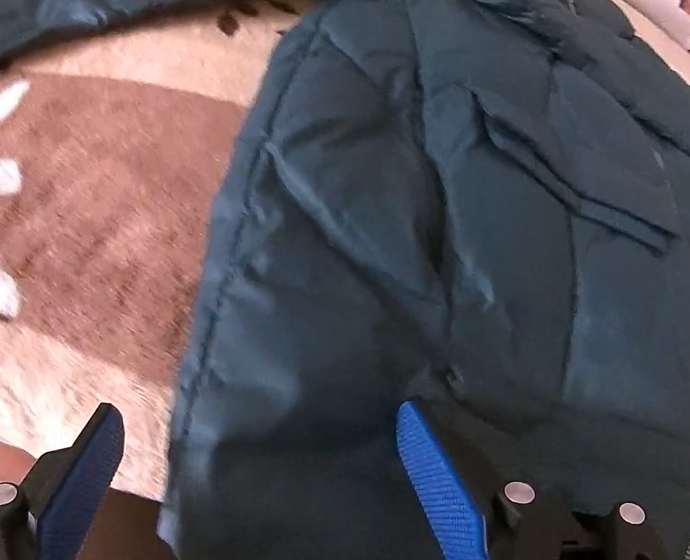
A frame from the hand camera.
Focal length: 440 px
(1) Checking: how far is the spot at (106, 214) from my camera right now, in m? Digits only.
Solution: 0.157
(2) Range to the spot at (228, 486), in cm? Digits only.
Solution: 10.0
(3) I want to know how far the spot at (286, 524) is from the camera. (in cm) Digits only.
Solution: 10.0
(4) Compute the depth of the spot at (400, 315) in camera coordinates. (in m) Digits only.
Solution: 0.137
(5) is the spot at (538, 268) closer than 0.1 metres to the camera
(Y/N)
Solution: N
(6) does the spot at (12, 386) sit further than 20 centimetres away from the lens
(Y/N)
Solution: N
